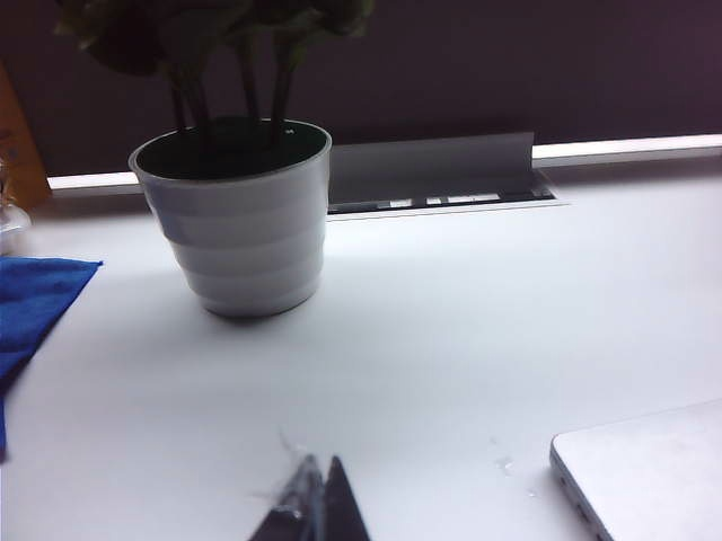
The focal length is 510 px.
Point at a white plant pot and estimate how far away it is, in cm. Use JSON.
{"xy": [244, 236], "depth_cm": 39.1}
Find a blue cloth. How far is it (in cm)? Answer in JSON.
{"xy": [38, 287], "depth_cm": 49.9}
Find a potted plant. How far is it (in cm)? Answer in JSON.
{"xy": [237, 186], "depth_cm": 36.3}
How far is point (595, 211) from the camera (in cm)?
58.8
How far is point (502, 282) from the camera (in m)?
0.48
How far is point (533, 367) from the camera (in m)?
0.38
